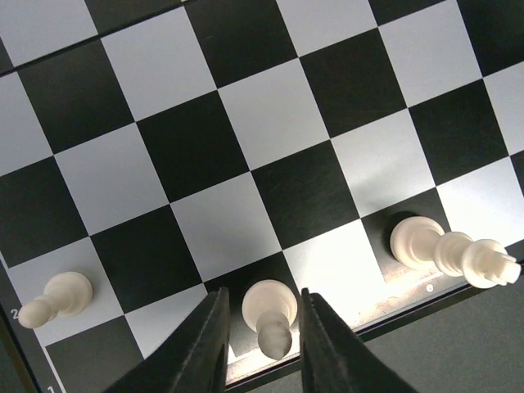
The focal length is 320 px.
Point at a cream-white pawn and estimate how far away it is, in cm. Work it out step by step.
Position in the image: (68, 292)
Edges: (21, 309), (92, 286)
Size in the image = sqrt((92 - 21)**2 + (309 - 286)**2) = 75 px
Actual size ~ 2.3 cm
Depth = focal length * actual size / size in the image = 320 * 2.3 / 75 = 9.8 cm
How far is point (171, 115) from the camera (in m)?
0.114
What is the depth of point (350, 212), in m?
0.119
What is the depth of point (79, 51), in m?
0.112
